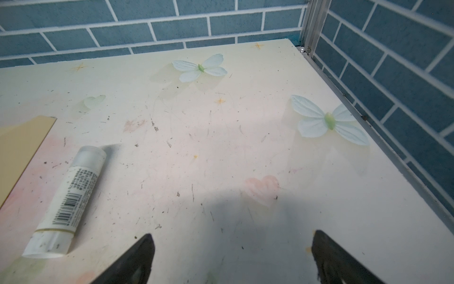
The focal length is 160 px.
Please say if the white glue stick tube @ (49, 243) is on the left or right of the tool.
left
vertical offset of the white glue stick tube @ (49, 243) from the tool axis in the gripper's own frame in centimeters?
down: 3.1
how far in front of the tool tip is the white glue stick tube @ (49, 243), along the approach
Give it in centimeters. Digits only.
2.1
